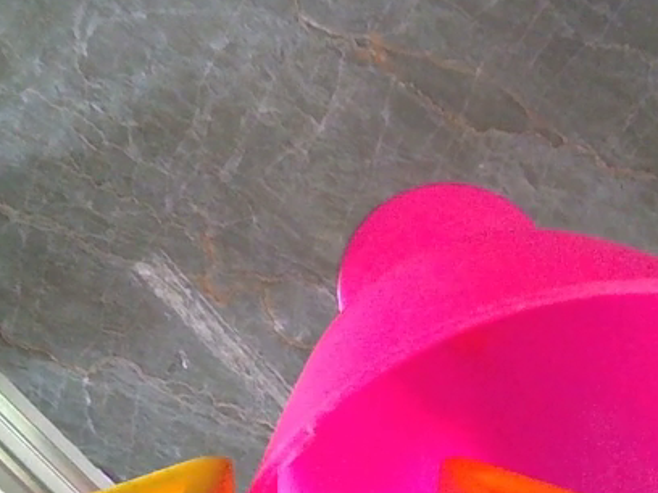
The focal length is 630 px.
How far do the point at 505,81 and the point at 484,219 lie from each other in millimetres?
50

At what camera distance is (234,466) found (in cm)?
24.1

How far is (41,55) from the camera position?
22.2 centimetres

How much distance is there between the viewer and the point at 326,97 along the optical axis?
0.704 feet

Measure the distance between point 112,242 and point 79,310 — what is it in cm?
3.0

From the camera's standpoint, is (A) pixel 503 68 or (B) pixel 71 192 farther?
(B) pixel 71 192

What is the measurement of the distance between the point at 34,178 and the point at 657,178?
218 mm

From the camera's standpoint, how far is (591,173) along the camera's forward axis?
210mm

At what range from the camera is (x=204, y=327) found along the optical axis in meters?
0.233

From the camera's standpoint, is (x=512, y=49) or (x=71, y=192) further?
(x=71, y=192)

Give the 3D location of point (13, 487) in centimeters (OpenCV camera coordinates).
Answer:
(-12.8, 9.8, 25.4)

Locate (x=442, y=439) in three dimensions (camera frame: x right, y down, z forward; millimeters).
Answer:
(22, 38, 123)

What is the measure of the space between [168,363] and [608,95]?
18.1 centimetres

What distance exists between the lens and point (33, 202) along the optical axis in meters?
0.231

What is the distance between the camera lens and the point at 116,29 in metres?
0.218

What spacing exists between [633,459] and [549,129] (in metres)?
0.127

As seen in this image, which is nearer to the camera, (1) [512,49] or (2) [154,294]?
(1) [512,49]

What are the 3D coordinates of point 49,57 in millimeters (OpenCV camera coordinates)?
(-98, -67, 221)

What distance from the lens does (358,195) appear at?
0.219 m

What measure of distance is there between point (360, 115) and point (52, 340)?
0.143 meters

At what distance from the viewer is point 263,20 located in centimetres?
21.2
